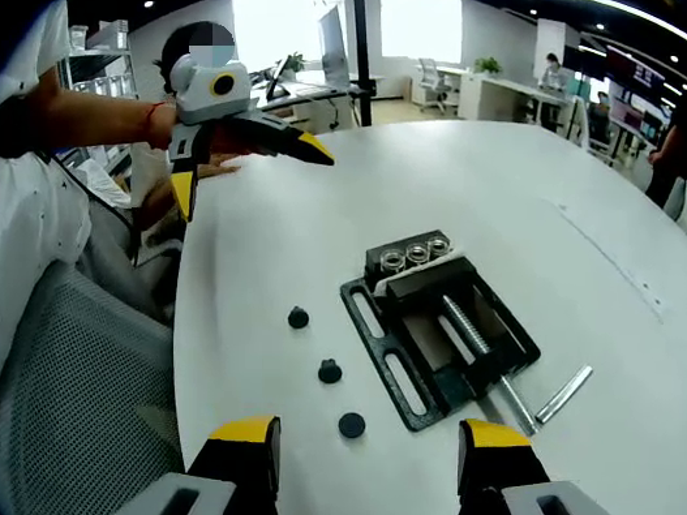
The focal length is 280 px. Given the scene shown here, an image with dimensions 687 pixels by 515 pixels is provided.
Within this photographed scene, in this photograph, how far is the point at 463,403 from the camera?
0.528ft

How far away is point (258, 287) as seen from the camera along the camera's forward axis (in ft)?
0.919

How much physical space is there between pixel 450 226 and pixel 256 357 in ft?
0.884

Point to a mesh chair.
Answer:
(71, 390)

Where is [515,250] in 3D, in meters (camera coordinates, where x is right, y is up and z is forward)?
(0.207, 0.013, 0.288)

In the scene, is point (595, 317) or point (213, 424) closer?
point (213, 424)

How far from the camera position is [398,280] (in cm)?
21.4

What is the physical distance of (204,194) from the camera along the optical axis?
0.475 metres

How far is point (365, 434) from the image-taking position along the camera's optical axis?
16.4cm

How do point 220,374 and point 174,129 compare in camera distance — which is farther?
point 174,129

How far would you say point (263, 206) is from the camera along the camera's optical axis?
40.3 cm

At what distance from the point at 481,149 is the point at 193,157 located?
57.7cm

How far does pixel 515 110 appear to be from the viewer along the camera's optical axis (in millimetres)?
2937

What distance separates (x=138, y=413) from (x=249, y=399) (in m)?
0.112

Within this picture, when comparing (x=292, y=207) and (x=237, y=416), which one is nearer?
(x=237, y=416)

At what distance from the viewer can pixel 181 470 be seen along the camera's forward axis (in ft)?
0.491

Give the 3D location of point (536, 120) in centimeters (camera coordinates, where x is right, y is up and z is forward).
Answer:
(249.5, 192.7, 269.2)

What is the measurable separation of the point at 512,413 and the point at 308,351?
177 millimetres
